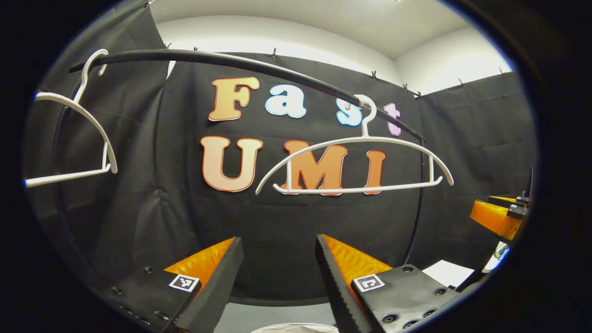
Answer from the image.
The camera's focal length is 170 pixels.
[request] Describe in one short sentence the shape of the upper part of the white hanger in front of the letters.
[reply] It is a wide, curved arch with a hook at the top.
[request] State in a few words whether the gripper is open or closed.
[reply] It is open.
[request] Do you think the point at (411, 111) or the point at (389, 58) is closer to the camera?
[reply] Pretty sure it's the point at (411, 111).
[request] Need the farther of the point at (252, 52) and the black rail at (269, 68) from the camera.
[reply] Probably the point at (252, 52).
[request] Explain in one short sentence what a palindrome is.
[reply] A palindrome is a word or phrase that reads the same forwards and backwards.
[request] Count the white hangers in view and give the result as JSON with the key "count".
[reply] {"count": 2}
